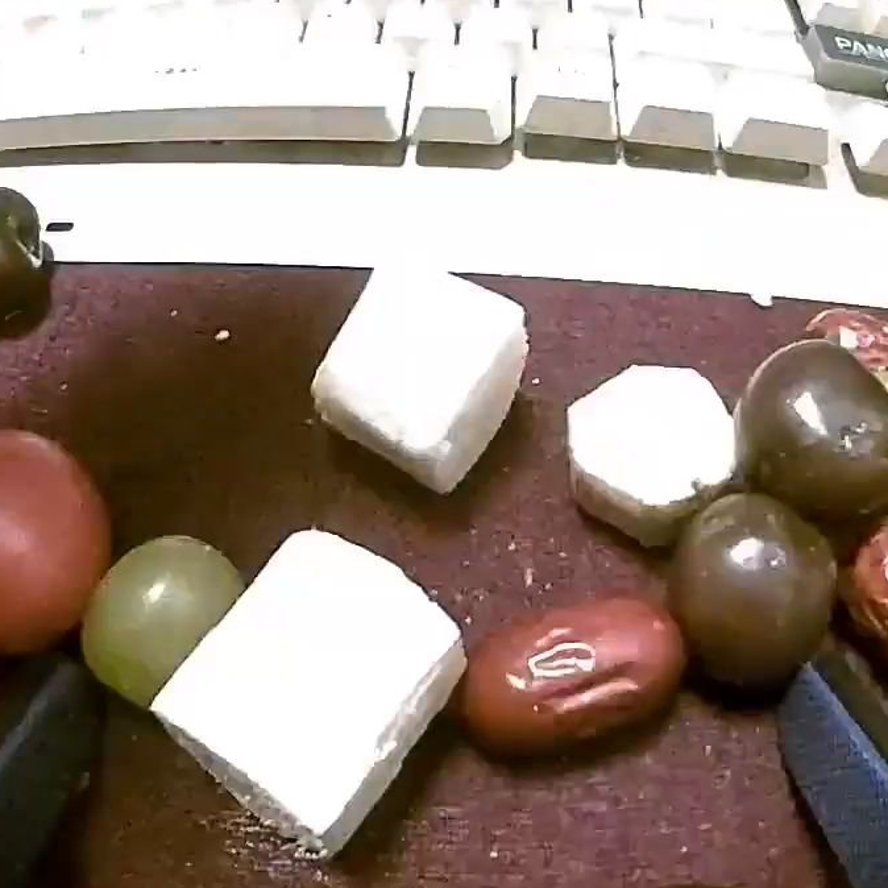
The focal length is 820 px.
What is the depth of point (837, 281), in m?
0.159
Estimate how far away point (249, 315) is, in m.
0.153
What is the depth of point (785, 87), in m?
0.162
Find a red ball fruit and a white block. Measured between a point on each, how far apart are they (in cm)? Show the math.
Red ball fruit: pixel (12, 530), depth ≈ 9.6 cm
White block: pixel (319, 677), depth ≈ 8.4 cm
Gap across the image ≈ 4.5 cm
Depth gap = 9.6 - 8.4 = 1.2 cm
Straight-line distance = sqrt(gap across the image^2 + depth gap^2) = sqrt(4.5^2 + 1.2^2) = 4.7 cm
